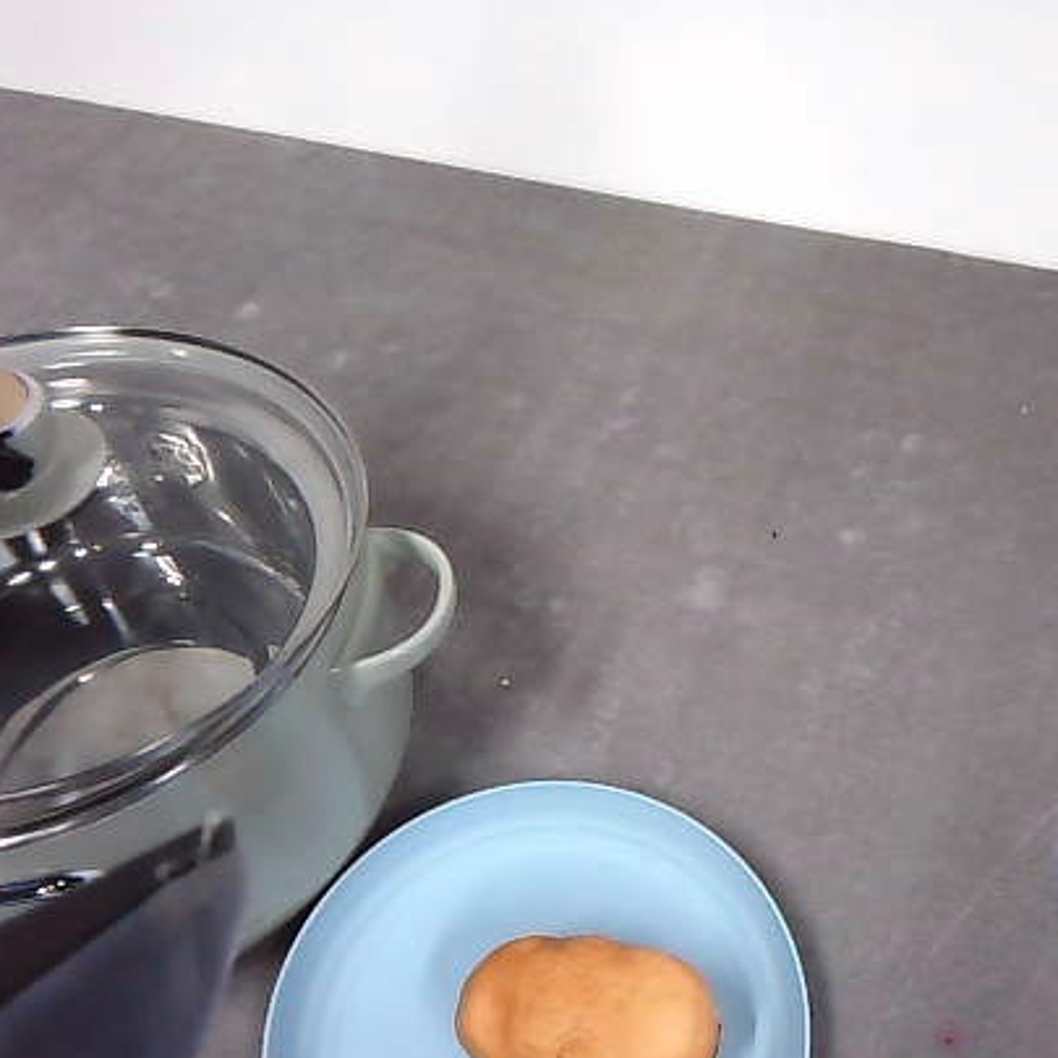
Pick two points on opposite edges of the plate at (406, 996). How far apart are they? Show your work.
Actual size ≈ 20.1 cm
Edges: (267, 1017), (811, 1017)
Size in pixels = 811 - 267 = 544 px
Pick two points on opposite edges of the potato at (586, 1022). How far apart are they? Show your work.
Actual size ≈ 9.1 cm
Edges: (463, 991), (714, 1054)
Size in pixels = √((714 - 463)² + (1054 - 991)²) = 259 px
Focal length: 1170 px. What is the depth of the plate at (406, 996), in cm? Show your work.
Depth = focal length × actual size / size in pixels = 1170 × 20.1 / 544 = 43.2 cm
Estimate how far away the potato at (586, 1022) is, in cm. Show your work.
Depth = focal length × actual size / size in pixels = 1170 × 9.1 / 259 = 41.1 cm
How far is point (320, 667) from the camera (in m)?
0.414
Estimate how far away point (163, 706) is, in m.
0.534
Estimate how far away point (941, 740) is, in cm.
54.1
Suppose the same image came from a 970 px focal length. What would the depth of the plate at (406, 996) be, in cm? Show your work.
Depth = focal length × actual size / size in pixels = 970 × 20.1 / 544 = 35.8 cm
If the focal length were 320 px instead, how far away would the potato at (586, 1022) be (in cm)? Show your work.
Depth = focal length × actual size / size in pixels = 320 × 9.1 / 259 = 11.2 cm
